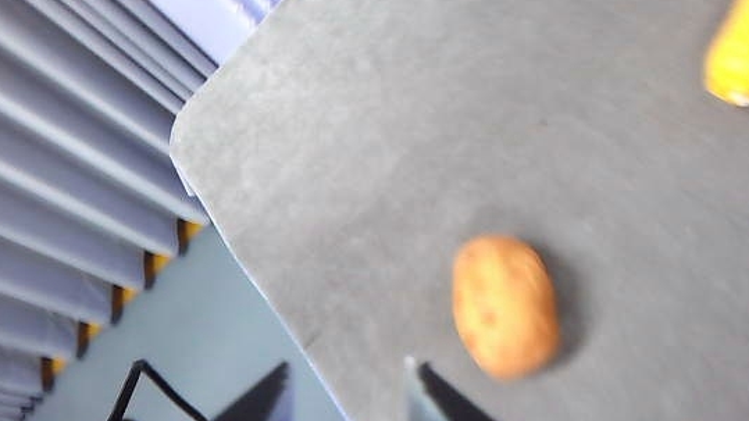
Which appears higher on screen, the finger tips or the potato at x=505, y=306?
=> The potato at x=505, y=306
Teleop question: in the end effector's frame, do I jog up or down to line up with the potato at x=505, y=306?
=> Down
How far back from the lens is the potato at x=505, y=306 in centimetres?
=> 37.0 centimetres
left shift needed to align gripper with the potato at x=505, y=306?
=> No
